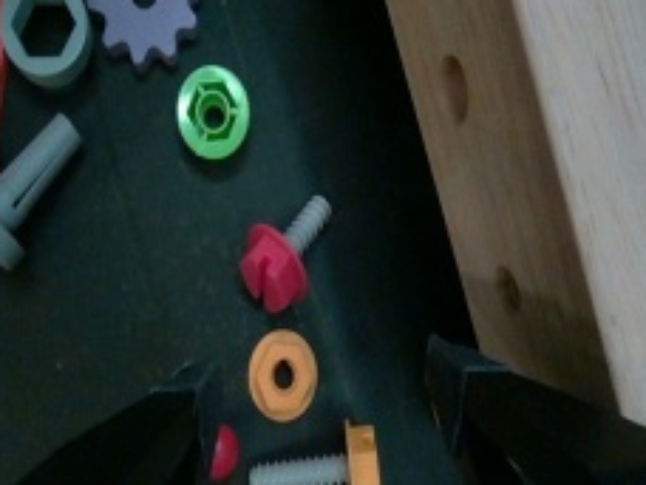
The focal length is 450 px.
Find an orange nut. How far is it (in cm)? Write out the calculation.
Pixel: (281, 372)
Edge pixels: (250, 375), (315, 375)
Apparent size = 315 - 250 = 65 px
True size: about 3.2 cm
Depth = focal length * true size / apparent size = 450 * 3.2 / 65 = 22.2 cm
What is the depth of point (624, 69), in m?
0.110
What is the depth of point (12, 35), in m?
0.200
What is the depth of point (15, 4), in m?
0.201
